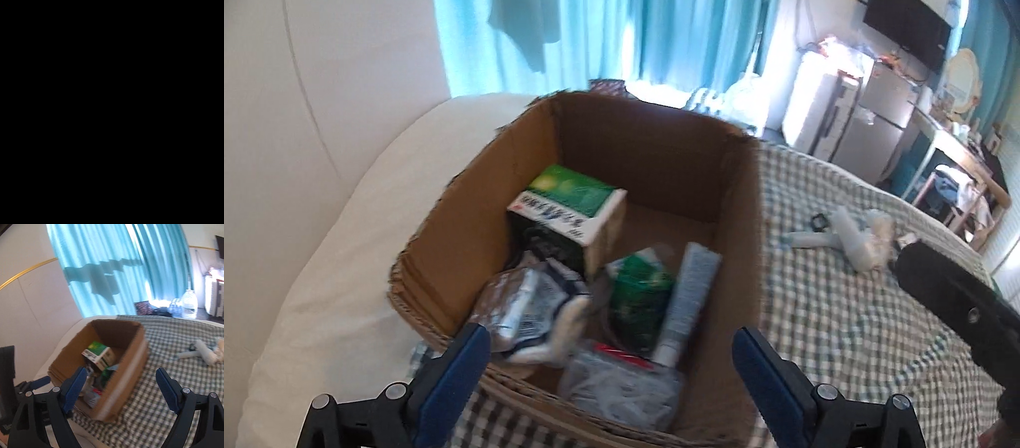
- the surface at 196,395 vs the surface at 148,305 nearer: the surface at 196,395
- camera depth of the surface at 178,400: 5.7cm
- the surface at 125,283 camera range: 126.5cm
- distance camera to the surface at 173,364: 30.5cm
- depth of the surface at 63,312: 70.2cm
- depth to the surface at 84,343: 40.8cm
